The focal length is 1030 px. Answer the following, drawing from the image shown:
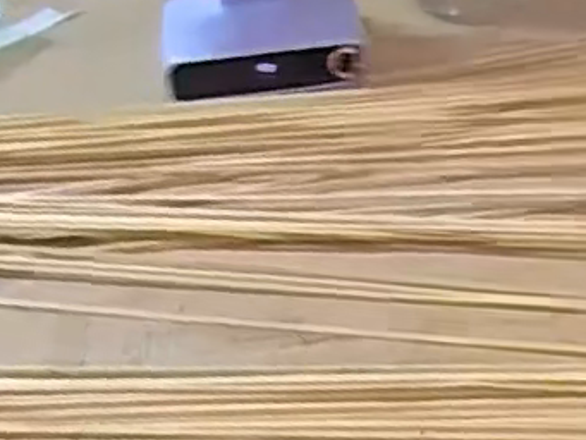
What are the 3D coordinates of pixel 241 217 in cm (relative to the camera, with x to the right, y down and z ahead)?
(-2.7, -0.2, 55.4)

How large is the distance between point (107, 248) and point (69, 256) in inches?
0.76

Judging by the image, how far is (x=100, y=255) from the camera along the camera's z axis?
541 millimetres

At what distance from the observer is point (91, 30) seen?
0.72m

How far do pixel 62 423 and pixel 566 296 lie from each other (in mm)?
244

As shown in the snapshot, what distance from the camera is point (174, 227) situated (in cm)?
55.1

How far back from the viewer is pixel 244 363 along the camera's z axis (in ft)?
1.61

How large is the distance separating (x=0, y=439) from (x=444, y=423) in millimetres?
193

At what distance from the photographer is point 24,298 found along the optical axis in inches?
20.56

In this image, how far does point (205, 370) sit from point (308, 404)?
51 mm

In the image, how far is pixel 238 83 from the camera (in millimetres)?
628

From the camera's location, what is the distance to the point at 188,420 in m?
0.47

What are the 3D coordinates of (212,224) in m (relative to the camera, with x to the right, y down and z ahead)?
(-0.042, 0.002, 0.552)

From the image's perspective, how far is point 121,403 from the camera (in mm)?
472

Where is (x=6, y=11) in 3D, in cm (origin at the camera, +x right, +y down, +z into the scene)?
(-20.7, -15.2, 75.4)

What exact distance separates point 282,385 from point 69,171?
0.19m

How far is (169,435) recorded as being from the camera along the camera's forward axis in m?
0.46

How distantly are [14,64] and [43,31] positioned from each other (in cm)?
4.0
